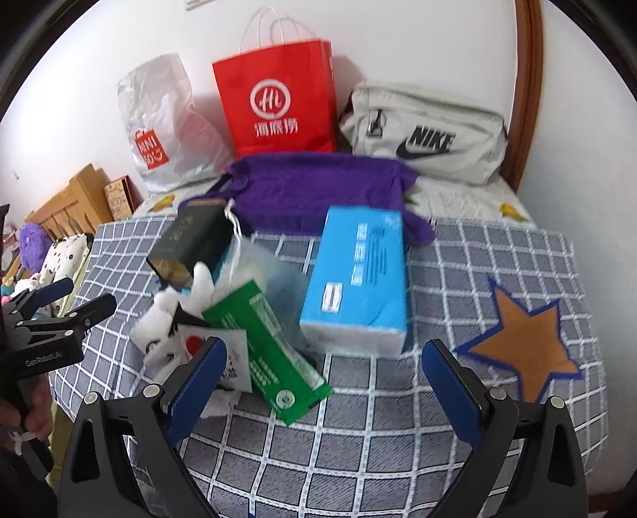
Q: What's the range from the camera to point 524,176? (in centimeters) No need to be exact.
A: 48 cm
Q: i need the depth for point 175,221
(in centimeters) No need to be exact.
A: 30 cm
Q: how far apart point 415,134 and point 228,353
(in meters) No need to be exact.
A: 0.46 m
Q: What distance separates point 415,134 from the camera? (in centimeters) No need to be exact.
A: 39 cm
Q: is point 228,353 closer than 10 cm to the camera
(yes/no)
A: no
